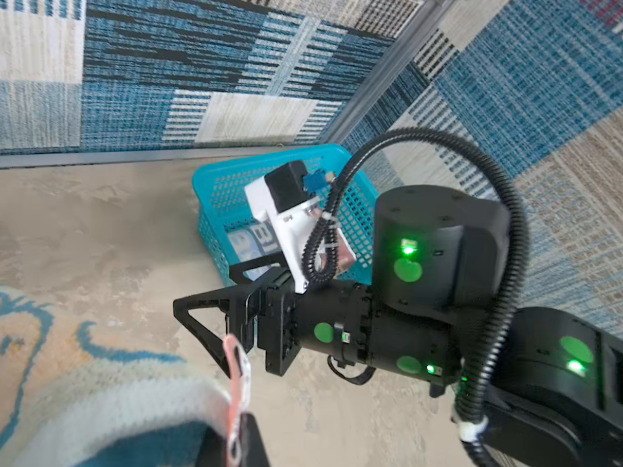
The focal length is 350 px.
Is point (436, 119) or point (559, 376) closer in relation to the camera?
point (559, 376)

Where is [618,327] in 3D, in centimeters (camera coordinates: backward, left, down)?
(-58.7, -41.0, 12.3)

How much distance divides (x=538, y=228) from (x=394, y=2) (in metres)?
0.415

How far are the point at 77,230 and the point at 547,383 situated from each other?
49.9 centimetres

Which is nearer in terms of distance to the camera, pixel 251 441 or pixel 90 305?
pixel 251 441

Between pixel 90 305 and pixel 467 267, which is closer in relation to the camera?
pixel 467 267

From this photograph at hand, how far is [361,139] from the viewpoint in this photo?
83.5 cm

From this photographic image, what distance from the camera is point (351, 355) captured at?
0.267 meters

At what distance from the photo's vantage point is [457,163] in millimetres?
699

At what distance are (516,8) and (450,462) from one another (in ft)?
2.183

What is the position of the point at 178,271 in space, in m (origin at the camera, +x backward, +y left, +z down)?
(-0.485, 0.201, 0.053)

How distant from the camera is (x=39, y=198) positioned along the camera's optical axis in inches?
16.25

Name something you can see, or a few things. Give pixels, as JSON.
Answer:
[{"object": "teal-white rabbit towel", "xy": [1, 367]}]

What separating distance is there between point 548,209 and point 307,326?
50.5cm

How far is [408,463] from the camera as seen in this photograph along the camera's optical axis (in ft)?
1.846

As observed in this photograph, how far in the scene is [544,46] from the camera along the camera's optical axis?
591 mm

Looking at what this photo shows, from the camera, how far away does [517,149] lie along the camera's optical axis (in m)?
0.634

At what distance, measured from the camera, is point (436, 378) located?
0.252 metres
